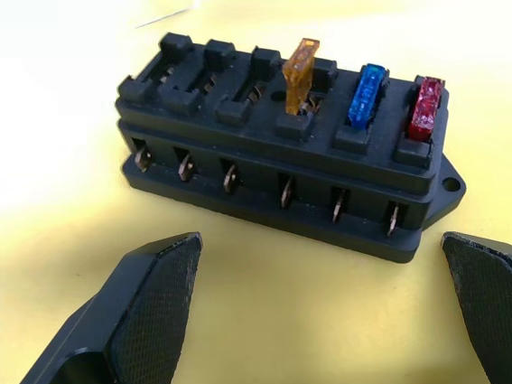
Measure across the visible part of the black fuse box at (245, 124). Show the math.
Actual span ~ 10.4 cm
Endpoints: (118, 89), (464, 184)
Apparent span = sqrt((464 - 118)**2 + (184 - 89)**2) = 359 px
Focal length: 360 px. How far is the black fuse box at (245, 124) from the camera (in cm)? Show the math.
Depth = focal length * actual span / apparent span = 360 * 10.4 / 359 = 10.4 cm
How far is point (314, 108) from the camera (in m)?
0.100
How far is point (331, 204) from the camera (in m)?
0.102
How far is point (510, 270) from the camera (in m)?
0.071
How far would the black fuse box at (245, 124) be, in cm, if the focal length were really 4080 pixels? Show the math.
Depth = focal length * actual span / apparent span = 4080 * 10.4 / 359 = 118.2 cm
